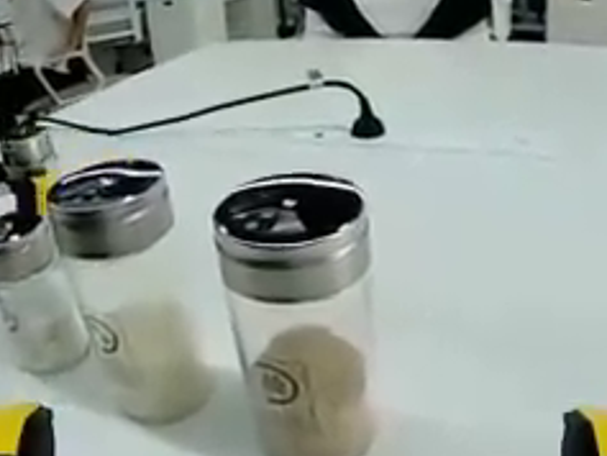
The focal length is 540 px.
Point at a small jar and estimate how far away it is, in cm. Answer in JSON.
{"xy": [293, 231], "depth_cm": 16.8}
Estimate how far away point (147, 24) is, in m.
3.448
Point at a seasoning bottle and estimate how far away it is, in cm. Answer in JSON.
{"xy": [19, 257], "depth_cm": 24.5}
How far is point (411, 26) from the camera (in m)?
1.252
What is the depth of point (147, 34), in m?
3.500
